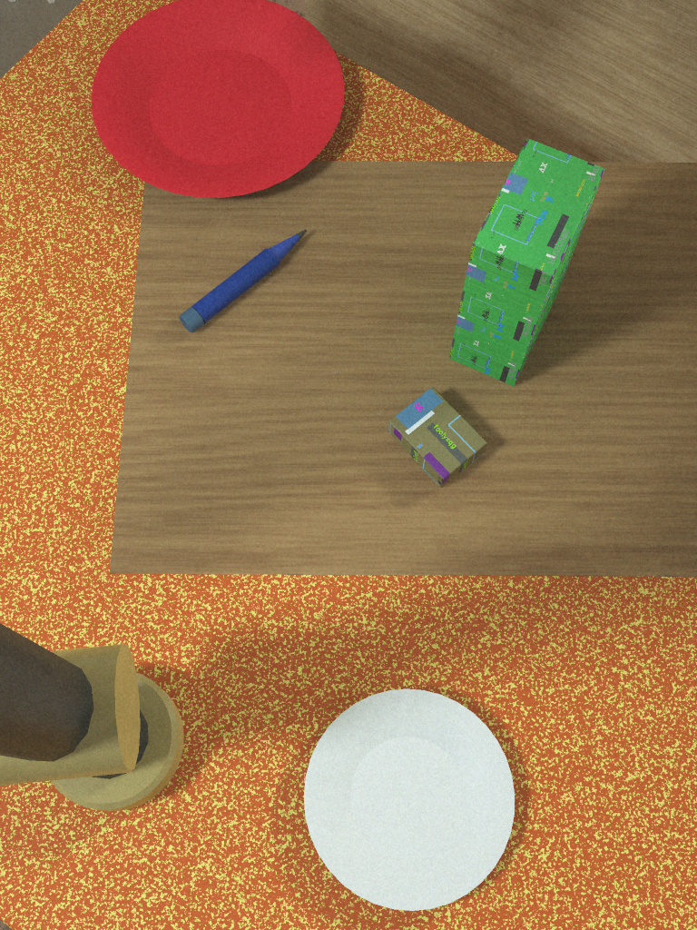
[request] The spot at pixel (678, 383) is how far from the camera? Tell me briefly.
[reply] The spot at pixel (678, 383) appears at a camera distance of 856 mm.
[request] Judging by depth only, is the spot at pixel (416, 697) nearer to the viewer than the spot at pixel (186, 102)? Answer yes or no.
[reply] Yes
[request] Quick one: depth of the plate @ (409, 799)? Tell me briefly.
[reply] From the lens, the plate @ (409, 799) is about 734 mm away.
